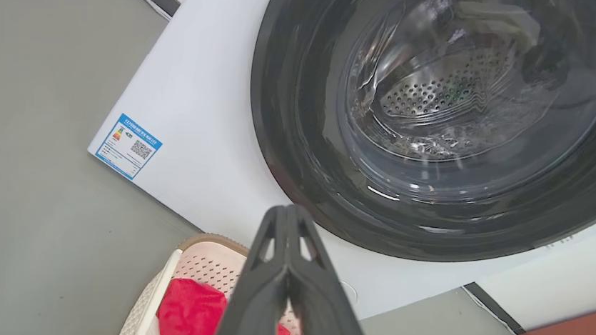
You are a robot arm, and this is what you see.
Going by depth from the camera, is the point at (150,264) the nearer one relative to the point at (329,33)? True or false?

false

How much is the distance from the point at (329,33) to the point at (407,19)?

approx. 9.2 cm

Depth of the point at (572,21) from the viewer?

approx. 38.9 cm

